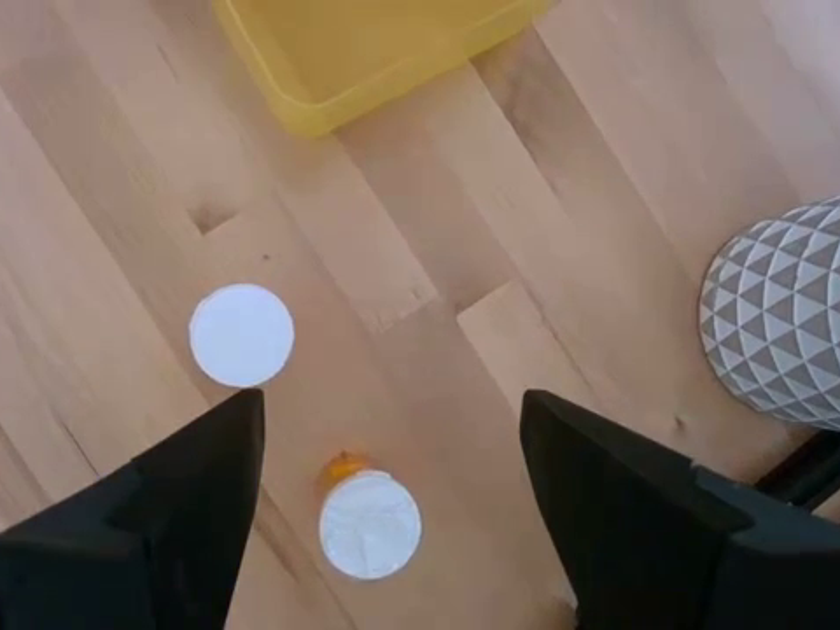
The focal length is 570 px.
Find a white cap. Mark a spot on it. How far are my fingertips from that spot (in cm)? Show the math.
Where the fingertips would meet: at (404, 413), depth ≈ 10.9 cm
White cap: at (370, 513), depth ≈ 24.6 cm
Ahead = object depth − fingertip depth = 24.6 − 10.9 = 13.7 cm
Right of the fingertips ≈ -0.2 cm
Down from the fingertips ≈ 6.7 cm
Total distance = √(ahead² + right² + down²) = √(13.7² + (-0.2)² + 6.7²) = 15.3 cm
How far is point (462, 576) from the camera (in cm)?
31.5
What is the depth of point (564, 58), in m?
0.343
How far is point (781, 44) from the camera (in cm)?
36.3
